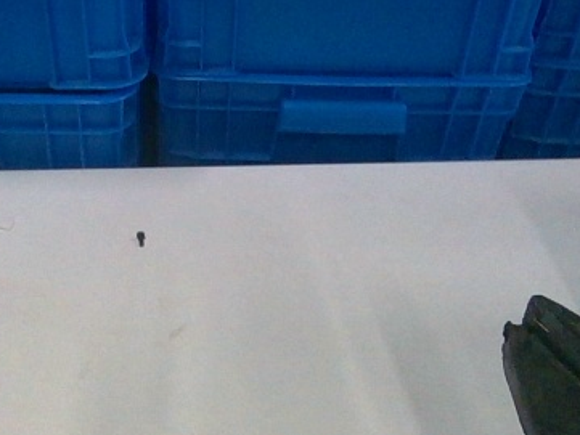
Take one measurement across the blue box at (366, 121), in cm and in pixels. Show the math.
True size ≈ 29.3 cm
Edge pixels: (159, 120), (506, 123)
Apparent size = sqrt((506 - 159)^2 + (123 - 120)^2) = 347 px
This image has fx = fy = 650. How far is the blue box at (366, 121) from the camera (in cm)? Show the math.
Depth = focal length * true size / apparent size = 650 * 29.3 / 347 = 54.9 cm
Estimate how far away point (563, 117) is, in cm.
58.3
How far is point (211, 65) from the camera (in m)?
0.520
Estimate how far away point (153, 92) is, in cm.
55.7
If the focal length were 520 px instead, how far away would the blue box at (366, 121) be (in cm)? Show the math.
Depth = focal length * true size / apparent size = 520 * 29.3 / 347 = 43.9 cm
